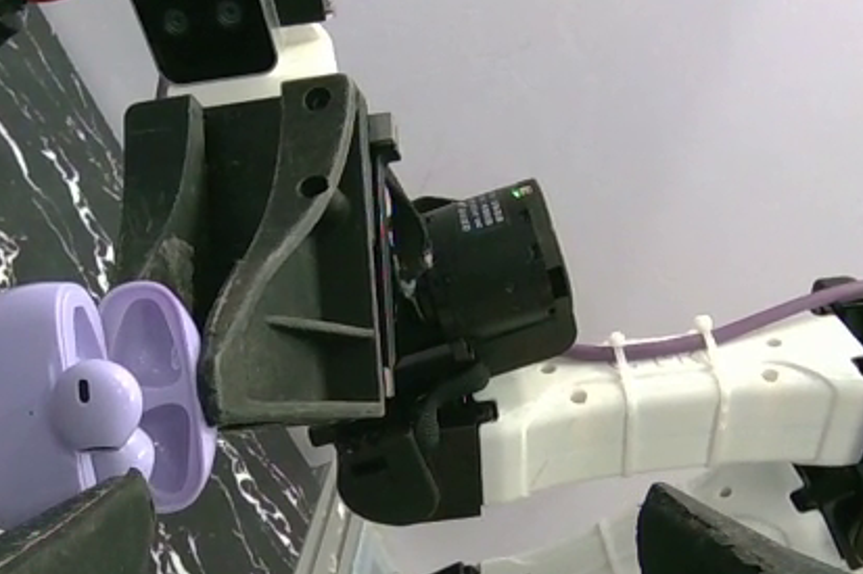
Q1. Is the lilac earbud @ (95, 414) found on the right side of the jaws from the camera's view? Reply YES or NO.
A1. NO

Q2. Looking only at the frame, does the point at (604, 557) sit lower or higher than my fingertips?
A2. lower

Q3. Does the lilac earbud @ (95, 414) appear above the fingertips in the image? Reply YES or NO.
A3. YES

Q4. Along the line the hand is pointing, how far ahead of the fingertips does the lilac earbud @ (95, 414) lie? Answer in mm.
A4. 6 mm

